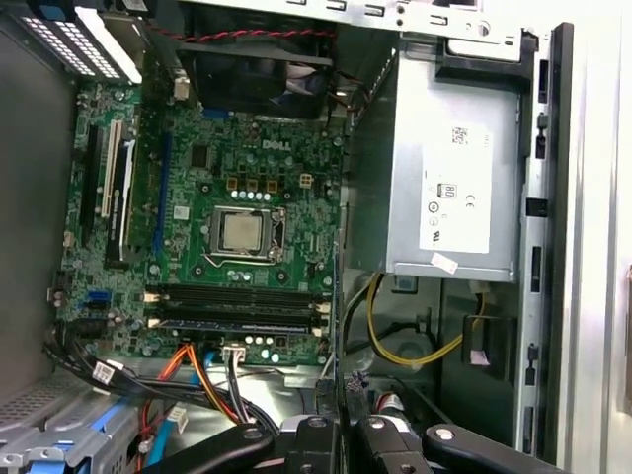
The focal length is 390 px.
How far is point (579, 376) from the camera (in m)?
0.40
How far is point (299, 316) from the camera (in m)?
0.35
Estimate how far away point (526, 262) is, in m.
0.23
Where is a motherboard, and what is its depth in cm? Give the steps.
Pixel: (202, 216)
Opposite edges: (68, 204), (337, 228)
Apparent size = √((337 − 68)² + (228 − 204)²) = 270 px
Real size ≈ 24.1 cm
Distance from the camera = focal length × real size ÷ apparent size = 390 × 24.1 ÷ 270 = 34.8 cm
